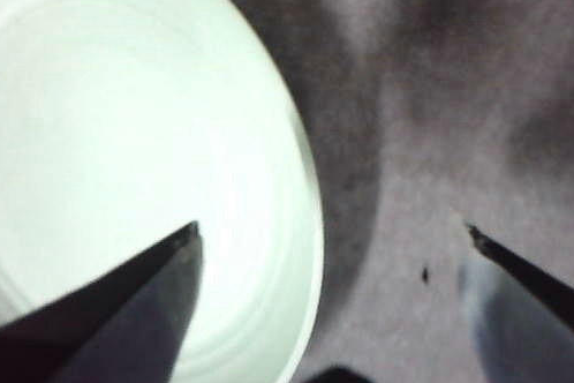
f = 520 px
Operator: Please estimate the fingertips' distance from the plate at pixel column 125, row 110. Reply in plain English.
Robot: From the fingertips, the distance to the plate comes to 10.3 cm.
